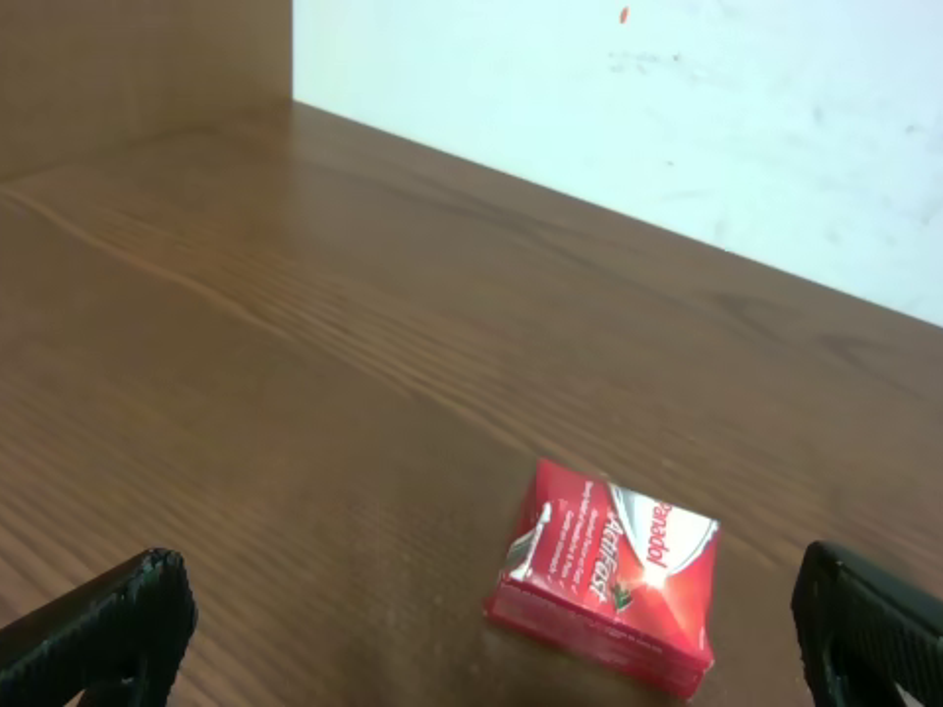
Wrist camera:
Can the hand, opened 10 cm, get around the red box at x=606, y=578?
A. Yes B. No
A
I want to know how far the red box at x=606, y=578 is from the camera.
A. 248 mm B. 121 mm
A
